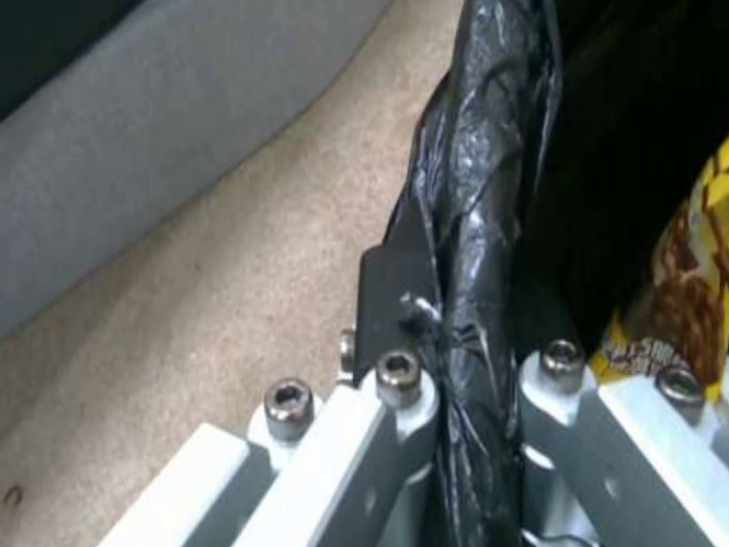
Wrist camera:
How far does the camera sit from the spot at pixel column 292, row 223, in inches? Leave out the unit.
21.5
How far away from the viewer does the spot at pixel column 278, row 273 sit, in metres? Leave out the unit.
0.519
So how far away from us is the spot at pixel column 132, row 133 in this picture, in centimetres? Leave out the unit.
48.2
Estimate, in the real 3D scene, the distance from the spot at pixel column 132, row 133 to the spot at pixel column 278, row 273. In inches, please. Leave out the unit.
6.5
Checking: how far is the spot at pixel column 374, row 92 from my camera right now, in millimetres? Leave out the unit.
615
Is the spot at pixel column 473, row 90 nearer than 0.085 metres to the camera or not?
Nope.
